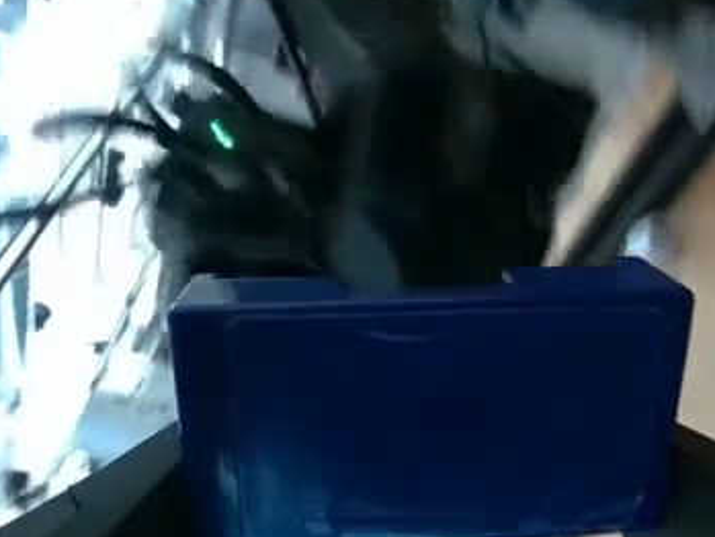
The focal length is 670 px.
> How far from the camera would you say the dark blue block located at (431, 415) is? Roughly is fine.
0.08m.
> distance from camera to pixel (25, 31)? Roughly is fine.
3.72m.
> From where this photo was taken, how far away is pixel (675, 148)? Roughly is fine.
0.54m.
